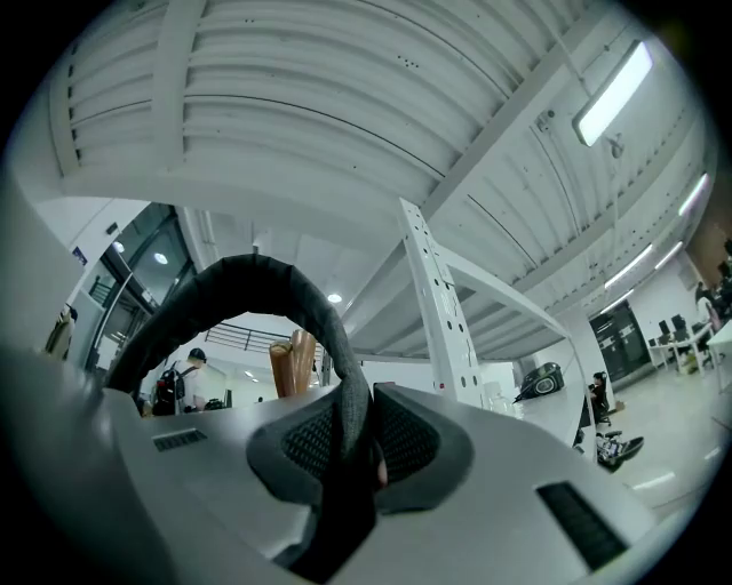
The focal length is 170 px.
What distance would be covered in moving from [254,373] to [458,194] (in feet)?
18.833

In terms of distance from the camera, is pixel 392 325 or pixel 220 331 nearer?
pixel 392 325

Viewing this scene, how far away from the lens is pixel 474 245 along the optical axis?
150.8 centimetres

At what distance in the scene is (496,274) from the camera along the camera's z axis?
1.891 metres

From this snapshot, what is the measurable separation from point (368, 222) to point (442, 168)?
628 mm

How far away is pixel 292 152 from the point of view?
2.718 ft

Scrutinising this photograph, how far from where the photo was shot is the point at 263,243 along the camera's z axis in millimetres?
3162

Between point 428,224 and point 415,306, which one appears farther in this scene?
point 428,224

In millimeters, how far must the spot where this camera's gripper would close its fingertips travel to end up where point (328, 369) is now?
566

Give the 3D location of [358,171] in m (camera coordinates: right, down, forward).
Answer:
(-0.064, -0.793, 0.981)

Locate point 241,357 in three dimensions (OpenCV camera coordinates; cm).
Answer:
(-336.0, 166.9, 384.5)

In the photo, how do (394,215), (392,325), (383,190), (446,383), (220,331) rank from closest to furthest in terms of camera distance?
(446,383), (392,325), (383,190), (394,215), (220,331)

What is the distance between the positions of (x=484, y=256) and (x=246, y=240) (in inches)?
160.74

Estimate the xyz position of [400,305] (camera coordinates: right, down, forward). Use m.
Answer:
(0.079, 0.028, 0.414)

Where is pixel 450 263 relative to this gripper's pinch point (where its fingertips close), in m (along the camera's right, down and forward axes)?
(0.141, -0.104, 0.160)

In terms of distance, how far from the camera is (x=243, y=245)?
3133mm

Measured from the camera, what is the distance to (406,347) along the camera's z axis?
2.389 feet

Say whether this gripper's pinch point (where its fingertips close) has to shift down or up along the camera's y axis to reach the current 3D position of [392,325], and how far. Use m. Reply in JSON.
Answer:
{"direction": "down", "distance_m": 0.039}

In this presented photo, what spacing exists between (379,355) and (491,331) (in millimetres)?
505

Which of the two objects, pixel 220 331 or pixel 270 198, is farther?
pixel 220 331

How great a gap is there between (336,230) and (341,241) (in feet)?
0.335

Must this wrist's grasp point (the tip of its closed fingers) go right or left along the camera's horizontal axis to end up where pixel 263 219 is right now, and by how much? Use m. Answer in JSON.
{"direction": "left", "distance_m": 0.643}

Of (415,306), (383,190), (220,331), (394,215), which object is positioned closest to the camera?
(415,306)

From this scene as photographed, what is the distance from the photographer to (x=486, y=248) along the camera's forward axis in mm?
1543

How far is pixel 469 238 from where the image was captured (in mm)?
1443

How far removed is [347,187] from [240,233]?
10.110ft

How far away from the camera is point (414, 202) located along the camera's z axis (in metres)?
1.178
